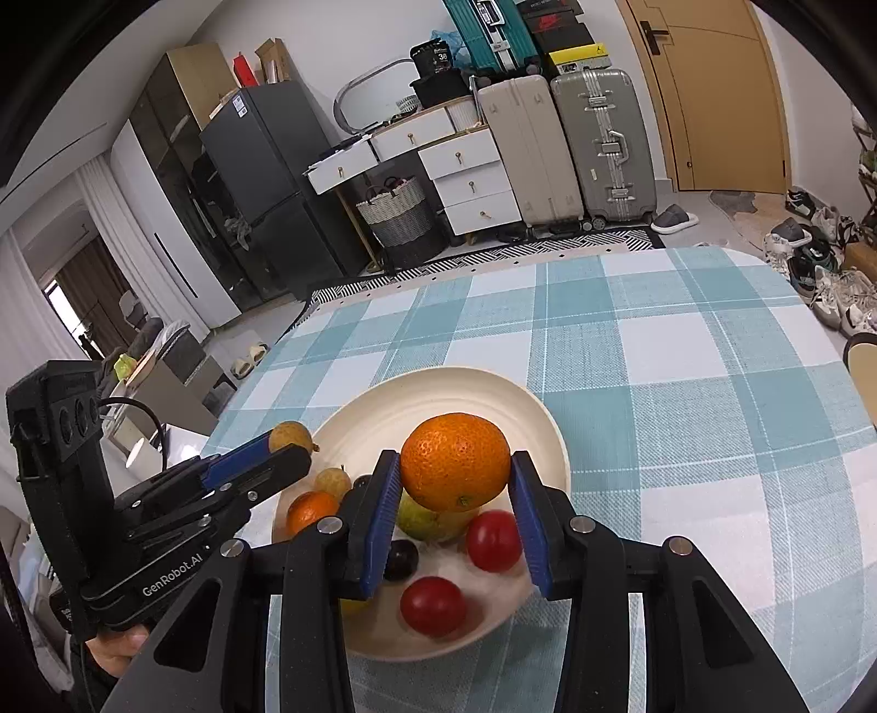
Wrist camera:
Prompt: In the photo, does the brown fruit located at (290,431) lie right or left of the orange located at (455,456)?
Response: left

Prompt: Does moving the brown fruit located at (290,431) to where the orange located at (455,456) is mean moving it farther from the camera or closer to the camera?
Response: closer

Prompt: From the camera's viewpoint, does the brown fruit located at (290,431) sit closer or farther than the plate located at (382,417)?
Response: closer

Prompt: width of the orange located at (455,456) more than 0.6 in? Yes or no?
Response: Yes.

